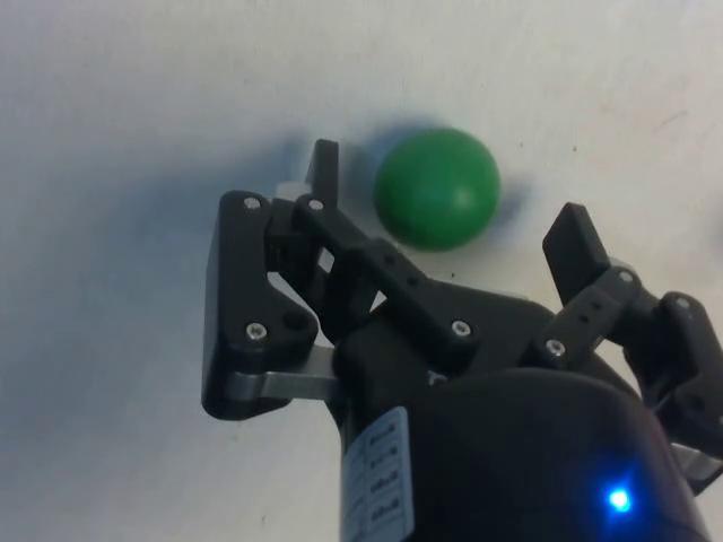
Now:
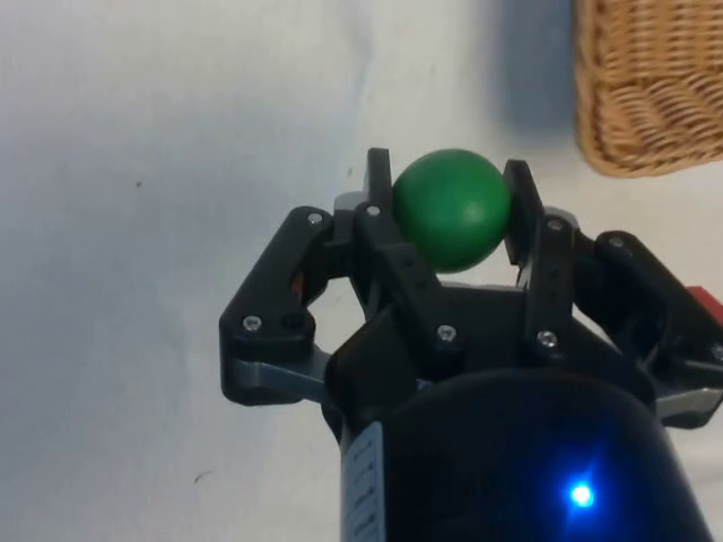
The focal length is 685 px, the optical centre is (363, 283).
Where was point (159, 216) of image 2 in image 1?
out of view
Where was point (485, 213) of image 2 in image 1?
moved
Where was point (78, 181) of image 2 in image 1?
out of view
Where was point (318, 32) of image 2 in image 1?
out of view
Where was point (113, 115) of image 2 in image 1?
out of view
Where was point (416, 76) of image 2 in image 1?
out of view
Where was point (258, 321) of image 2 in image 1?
moved
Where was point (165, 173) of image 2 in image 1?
out of view
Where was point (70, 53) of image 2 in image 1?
out of view
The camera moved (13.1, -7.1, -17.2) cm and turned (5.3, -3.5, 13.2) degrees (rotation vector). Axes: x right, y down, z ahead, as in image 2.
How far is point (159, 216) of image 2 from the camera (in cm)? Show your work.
Same point in image 1: out of view, so can't triangulate
Depth ~ 38.3 cm
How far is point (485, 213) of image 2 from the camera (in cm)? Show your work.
Same point in image 1: it moved, so can't triangulate
Depth ~ 19.3 cm
